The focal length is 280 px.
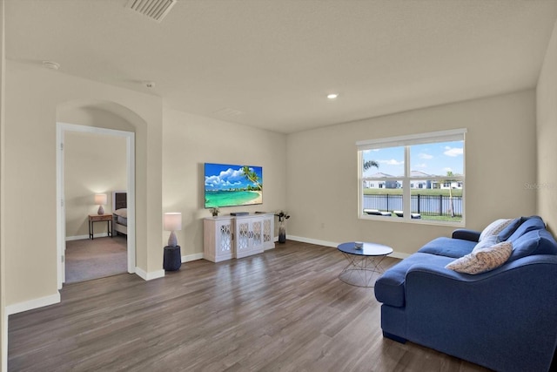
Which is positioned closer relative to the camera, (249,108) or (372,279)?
(372,279)

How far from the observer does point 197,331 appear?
2.50m

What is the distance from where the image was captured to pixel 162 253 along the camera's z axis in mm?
4012

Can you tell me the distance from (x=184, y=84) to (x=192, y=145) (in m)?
1.59

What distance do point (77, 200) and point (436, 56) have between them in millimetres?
7958

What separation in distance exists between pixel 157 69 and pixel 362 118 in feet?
11.9

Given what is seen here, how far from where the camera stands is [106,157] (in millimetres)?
7371

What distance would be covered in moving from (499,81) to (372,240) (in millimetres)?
3094

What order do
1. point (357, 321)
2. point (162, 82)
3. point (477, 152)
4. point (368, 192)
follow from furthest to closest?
point (368, 192), point (477, 152), point (162, 82), point (357, 321)

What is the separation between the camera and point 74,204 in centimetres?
689

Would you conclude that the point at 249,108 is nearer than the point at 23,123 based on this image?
No

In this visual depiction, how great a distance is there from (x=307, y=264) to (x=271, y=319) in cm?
192

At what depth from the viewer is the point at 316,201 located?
6.14 metres

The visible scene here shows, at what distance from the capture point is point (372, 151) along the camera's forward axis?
17.7 ft

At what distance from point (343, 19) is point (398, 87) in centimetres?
180

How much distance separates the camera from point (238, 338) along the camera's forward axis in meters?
2.39

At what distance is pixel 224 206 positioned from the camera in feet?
17.5

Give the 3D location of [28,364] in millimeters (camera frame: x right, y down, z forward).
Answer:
(-1850, 1319, 2061)

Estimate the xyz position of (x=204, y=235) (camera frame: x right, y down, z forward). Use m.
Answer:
(-1.31, 0.89, 4.98)

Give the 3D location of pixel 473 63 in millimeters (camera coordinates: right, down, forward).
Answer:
(2058, -1293, 2936)

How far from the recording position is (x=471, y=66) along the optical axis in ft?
9.91

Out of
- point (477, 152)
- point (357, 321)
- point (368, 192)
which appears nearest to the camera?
point (357, 321)

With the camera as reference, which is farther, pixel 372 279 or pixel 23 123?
pixel 372 279
